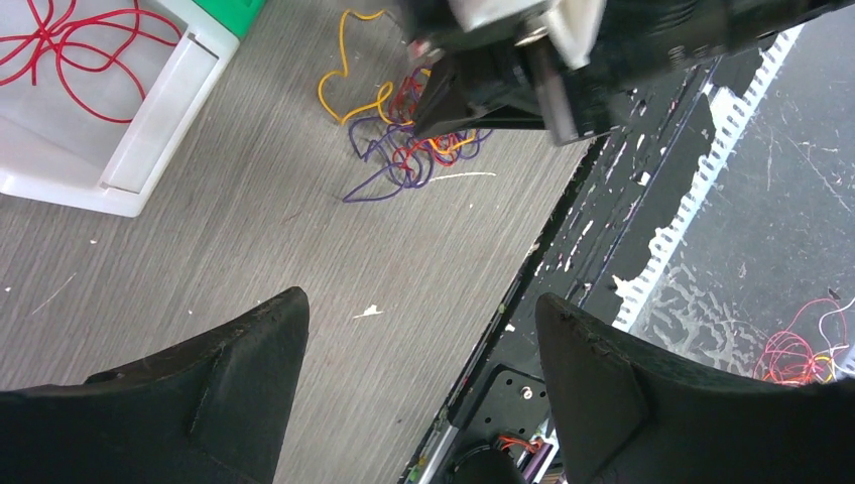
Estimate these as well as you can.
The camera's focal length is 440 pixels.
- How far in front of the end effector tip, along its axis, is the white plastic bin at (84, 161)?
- Approximately 12.2 cm.
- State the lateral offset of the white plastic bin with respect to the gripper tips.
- Close to 20.3 cm left.
